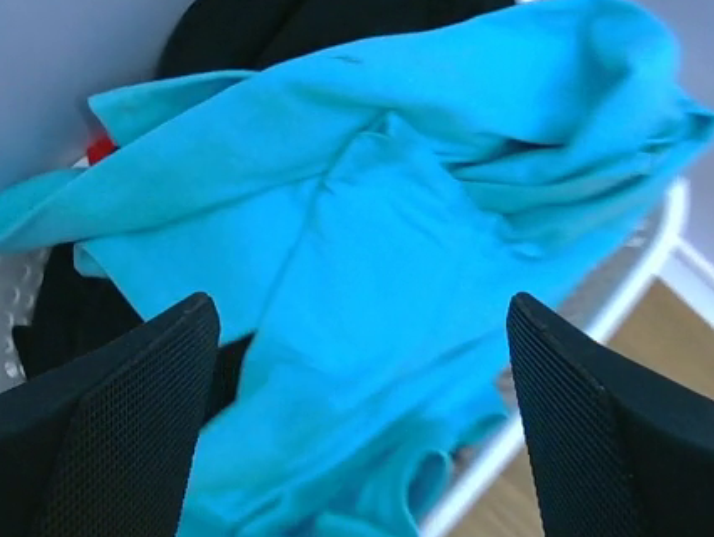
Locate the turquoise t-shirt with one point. (382, 203)
